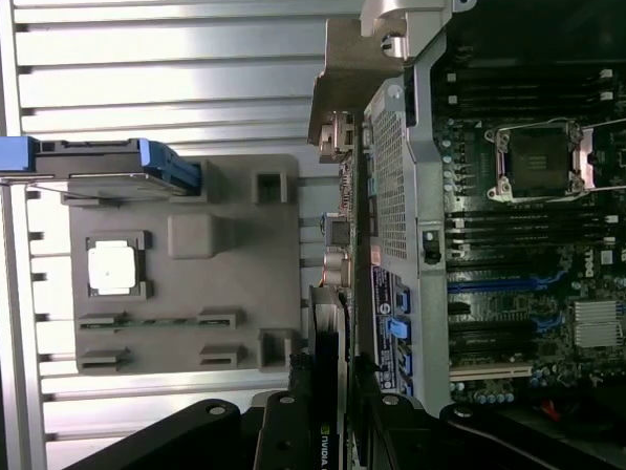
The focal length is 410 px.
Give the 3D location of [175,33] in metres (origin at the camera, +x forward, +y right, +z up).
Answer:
(0.402, -0.134, 0.197)

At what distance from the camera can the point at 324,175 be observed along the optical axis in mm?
408

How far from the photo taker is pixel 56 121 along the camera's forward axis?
40.1cm

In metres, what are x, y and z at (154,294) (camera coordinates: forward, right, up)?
(0.395, -0.152, -0.057)

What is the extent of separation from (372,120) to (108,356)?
1.047 ft

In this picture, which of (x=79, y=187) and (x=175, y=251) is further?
(x=79, y=187)

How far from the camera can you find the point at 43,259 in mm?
400

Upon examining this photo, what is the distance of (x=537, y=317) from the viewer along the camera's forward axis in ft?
1.303

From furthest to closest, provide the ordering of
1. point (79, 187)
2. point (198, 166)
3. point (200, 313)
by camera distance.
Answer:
1. point (200, 313)
2. point (198, 166)
3. point (79, 187)

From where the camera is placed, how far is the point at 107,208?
38.9 cm

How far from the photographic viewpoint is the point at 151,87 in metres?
0.403

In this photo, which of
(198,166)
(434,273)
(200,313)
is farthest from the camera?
(200,313)

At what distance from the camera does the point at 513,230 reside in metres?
0.395

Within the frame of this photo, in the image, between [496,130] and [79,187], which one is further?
[496,130]

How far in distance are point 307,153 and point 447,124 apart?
0.444 feet

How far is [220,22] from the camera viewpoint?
403 mm

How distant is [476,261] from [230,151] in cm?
26.1

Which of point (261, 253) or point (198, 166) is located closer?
point (198, 166)

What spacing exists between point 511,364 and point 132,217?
1.276 feet

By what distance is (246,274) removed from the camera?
0.401 m

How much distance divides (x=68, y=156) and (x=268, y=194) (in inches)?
7.14

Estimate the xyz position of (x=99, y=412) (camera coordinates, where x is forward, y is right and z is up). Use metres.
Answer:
(0.403, -0.213, -0.177)

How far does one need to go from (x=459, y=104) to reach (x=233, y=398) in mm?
358
